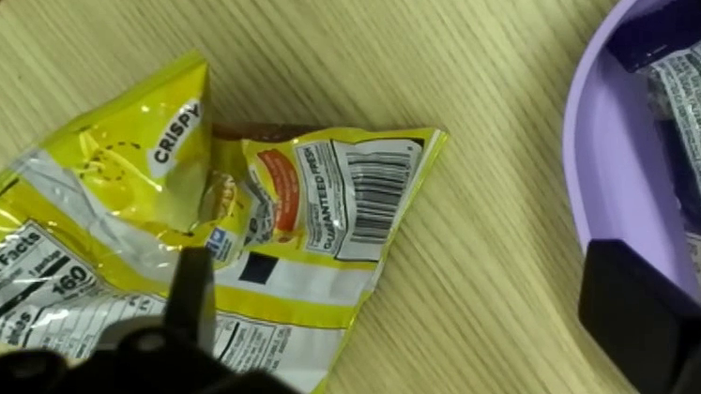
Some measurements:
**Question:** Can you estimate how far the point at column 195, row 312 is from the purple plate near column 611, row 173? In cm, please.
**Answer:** 17.3 cm

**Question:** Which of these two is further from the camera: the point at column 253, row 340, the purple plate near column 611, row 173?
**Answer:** The purple plate near column 611, row 173

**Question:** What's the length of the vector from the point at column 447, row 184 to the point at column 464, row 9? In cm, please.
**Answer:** 6.2 cm

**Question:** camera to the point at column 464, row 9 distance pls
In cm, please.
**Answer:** 24.4 cm

